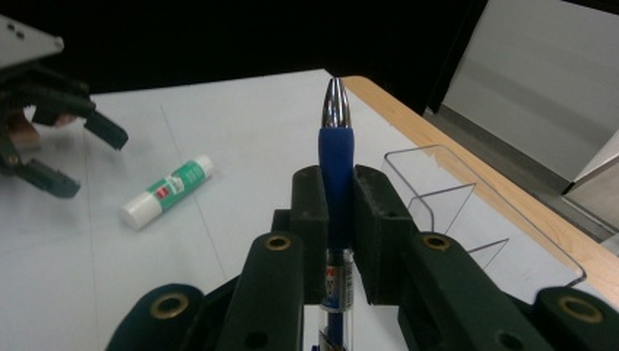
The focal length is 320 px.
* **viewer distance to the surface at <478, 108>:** 167.1 centimeters
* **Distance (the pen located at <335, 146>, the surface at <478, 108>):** 184.5 centimeters
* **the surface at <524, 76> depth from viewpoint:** 143.6 centimeters
